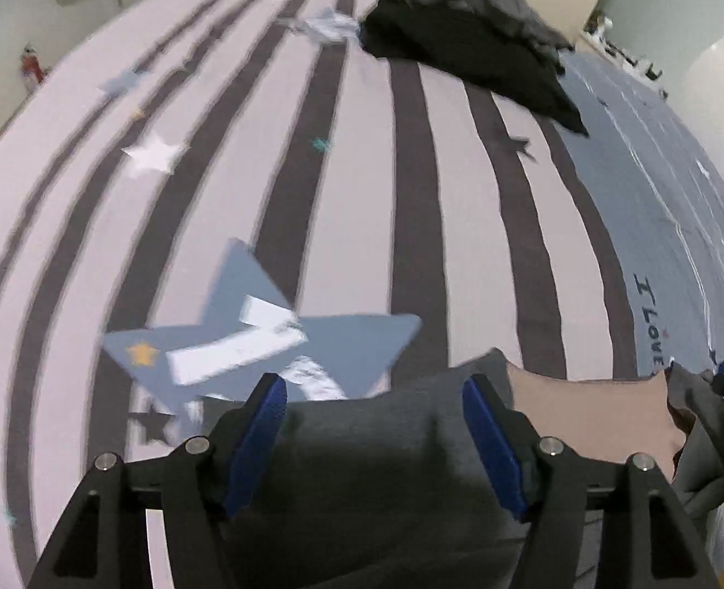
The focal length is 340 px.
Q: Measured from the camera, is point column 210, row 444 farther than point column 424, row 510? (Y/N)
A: N.
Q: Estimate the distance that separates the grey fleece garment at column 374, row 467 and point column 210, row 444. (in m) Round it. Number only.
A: 0.11
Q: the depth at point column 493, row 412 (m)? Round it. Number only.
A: 0.09
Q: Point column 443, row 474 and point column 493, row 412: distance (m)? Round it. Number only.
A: 0.10
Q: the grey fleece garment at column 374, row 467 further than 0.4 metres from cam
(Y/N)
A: N.
